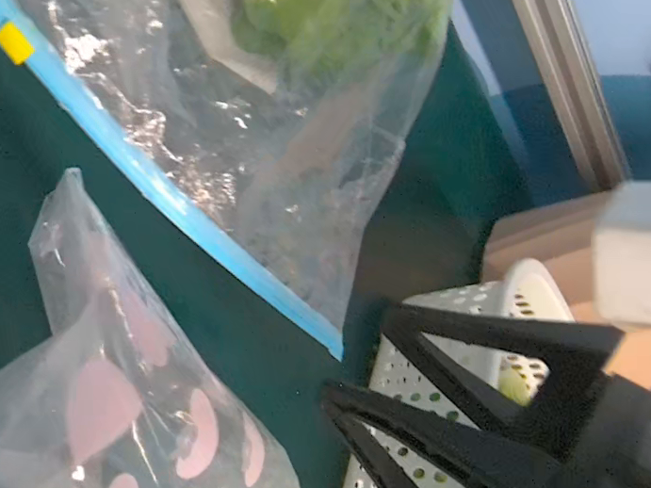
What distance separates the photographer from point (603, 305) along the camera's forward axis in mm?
206

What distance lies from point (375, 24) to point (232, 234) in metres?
0.119

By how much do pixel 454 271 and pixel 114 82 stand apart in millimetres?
414

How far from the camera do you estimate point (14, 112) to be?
8.88 inches

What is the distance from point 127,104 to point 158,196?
0.036m

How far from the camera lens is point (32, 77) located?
233mm

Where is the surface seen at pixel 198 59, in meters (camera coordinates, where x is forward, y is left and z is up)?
(0.264, 0.053, 0.072)

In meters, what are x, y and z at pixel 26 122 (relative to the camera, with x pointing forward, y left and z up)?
(0.231, 0.117, 0.045)

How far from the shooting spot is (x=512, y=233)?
2.095 feet

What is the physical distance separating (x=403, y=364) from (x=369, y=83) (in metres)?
0.183

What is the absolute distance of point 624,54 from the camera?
2.091ft

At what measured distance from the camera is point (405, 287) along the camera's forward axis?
1.703 feet

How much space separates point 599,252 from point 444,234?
379 mm

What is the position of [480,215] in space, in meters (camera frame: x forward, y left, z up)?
(0.654, -0.126, 0.024)

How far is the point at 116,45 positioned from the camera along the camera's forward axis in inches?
8.99

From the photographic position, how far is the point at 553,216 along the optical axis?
630 millimetres

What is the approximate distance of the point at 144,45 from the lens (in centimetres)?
24.0

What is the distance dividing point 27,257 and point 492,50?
502 millimetres
